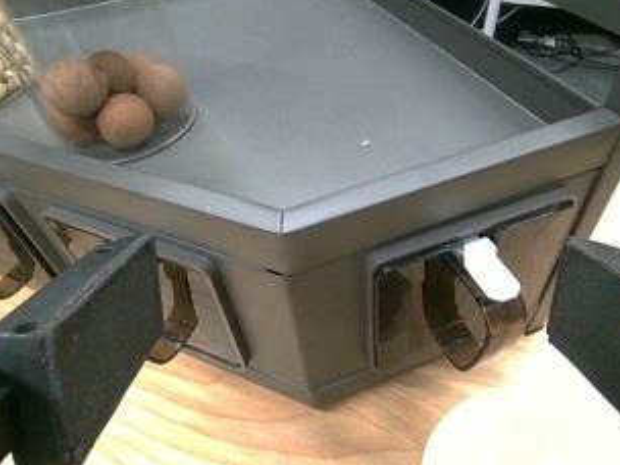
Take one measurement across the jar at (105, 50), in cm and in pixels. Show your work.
Physical span ~ 5.8 cm
Endpoints: (22, 81), (168, 28)
Span in pixels = sqrt((168 - 22)**2 + (81 - 28)**2) = 155 px
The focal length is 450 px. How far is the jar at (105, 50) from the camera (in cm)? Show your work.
Distance = focal length * physical span / span in pixels = 450 * 5.8 / 155 = 16.8 cm
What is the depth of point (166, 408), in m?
0.235
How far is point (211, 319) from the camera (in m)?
0.192
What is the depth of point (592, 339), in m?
0.082
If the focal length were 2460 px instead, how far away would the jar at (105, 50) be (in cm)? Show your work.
Distance = focal length * physical span / span in pixels = 2460 * 5.8 / 155 = 92.1 cm
